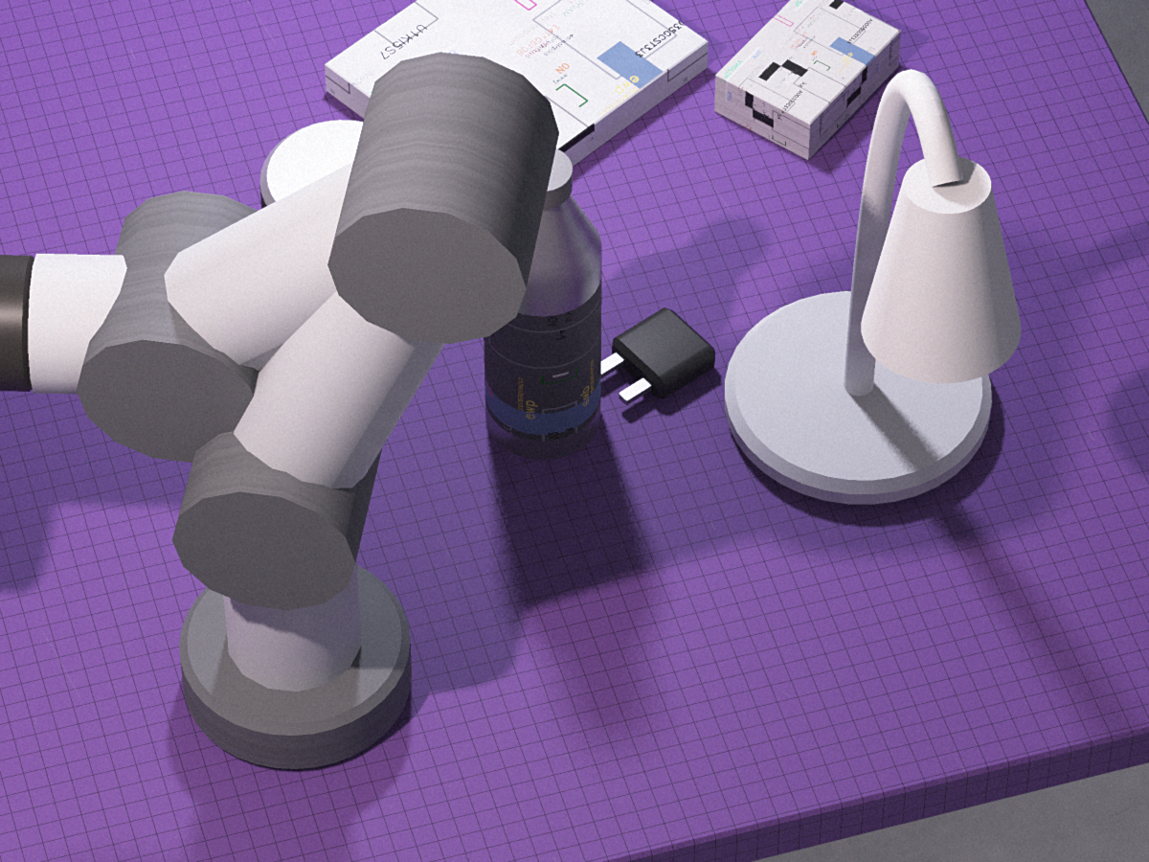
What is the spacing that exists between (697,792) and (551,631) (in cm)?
12.0

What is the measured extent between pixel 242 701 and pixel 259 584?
10.0cm

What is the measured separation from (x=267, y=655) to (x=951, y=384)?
0.398 metres

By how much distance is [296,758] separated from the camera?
7.606 feet

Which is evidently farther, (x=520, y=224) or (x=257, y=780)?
(x=257, y=780)

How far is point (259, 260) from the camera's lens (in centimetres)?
213.2

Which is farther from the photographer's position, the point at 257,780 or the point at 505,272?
the point at 257,780

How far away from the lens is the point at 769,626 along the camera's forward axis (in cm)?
238.6

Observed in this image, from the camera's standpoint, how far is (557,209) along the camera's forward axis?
2.339m

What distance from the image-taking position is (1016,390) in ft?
8.150

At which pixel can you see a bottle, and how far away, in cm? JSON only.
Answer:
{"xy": [551, 337], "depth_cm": 238.2}

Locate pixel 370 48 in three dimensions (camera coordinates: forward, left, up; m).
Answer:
(2.611, 0.110, 0.206)

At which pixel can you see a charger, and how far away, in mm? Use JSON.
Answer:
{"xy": [659, 355], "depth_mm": 2477}

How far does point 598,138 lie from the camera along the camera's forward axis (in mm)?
2588

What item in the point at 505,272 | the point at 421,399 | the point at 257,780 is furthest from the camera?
the point at 421,399

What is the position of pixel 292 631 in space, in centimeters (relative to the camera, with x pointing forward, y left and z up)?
(228.0, 13.3, -9.4)

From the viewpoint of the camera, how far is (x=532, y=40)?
8.579 feet

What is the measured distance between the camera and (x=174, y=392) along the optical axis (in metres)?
2.197

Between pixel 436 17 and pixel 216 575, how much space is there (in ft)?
1.632
